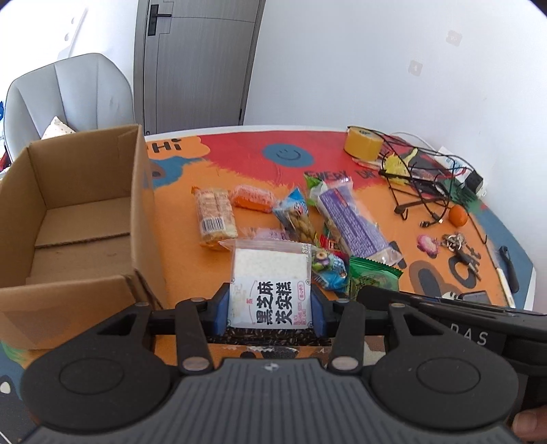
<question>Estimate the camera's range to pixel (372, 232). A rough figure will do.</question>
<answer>Approximately 254mm.</answer>
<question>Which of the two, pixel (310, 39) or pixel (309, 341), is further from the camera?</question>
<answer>Pixel (310, 39).</answer>
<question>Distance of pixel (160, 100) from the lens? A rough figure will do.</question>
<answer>Approximately 1559mm.</answer>
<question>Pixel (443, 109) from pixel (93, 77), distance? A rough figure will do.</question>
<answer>Approximately 1156mm.</answer>
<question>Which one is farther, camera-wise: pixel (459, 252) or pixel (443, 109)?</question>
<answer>Pixel (443, 109).</answer>
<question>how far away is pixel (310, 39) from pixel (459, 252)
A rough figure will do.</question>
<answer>Approximately 1282mm.</answer>
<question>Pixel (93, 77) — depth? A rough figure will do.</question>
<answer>Approximately 577mm.</answer>
